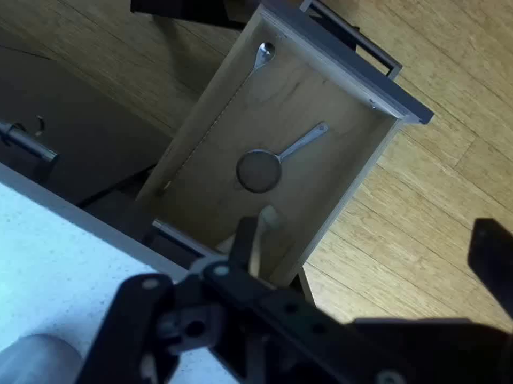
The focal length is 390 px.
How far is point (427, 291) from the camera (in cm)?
164.3
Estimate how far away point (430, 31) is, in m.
1.431
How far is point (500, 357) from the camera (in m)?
0.083
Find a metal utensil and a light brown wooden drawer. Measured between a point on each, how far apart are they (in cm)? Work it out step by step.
Metal utensil: at (259, 163), depth ≈ 68.5 cm
Light brown wooden drawer: at (317, 86), depth ≈ 67.6 cm
Difference in the image plane ≈ 16.6 cm
Depth difference = 68.5 - 67.6 = 0.9 cm
Distance = √(difference in the image plane² + depth difference²) = √(16.6² + 0.9²) = 16.6 cm
